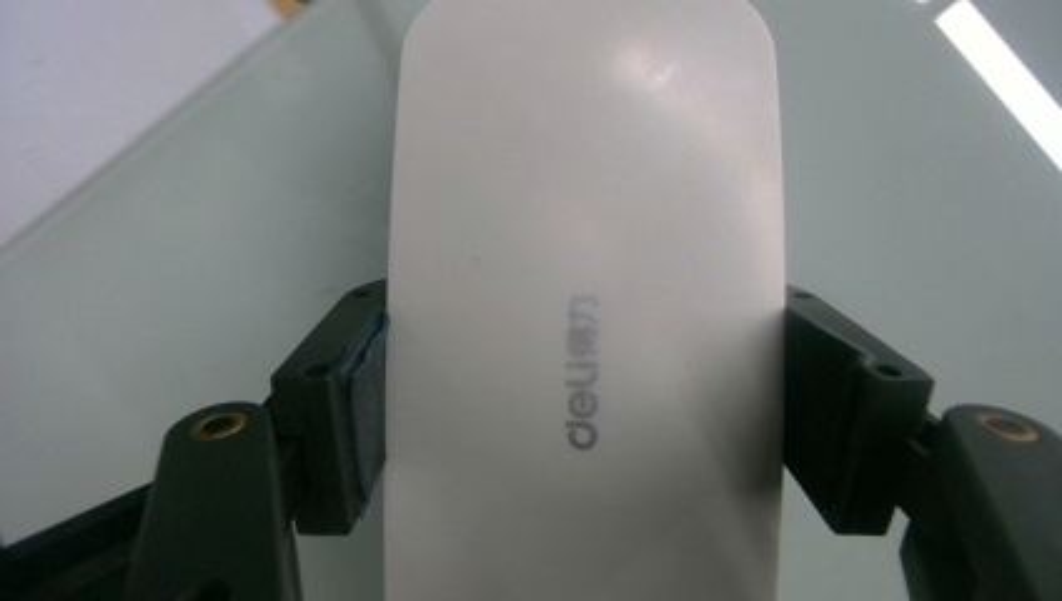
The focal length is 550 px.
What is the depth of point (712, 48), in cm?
9.1
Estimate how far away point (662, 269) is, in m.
0.09
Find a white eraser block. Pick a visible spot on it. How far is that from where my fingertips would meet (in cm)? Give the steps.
Where the fingertips would meet: at (573, 331), depth: about 11.2 cm
White eraser block: at (587, 291), depth: about 8.7 cm
Forward = object depth - fingertip depth = 8.7 - 11.2 = -2.5 cm
Right of the fingertips: about 0.0 cm
Down from the fingertips: about -0.8 cm
Straight-line distance = sqrt(forward^2 + right^2 + down^2) = sqrt((-2.5)^2 + 0.0^2 + (-0.8)^2) = 2.6 cm
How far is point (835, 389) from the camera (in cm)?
7.6
